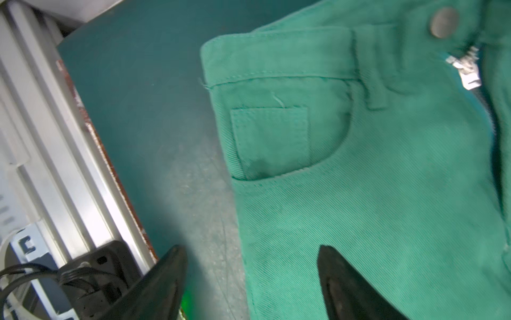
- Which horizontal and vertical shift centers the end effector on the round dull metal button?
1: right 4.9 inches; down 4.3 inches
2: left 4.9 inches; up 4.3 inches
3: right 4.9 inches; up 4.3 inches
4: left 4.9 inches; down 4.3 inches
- 3: right 4.9 inches; up 4.3 inches
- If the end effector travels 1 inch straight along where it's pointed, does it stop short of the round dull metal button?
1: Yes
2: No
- 1: Yes
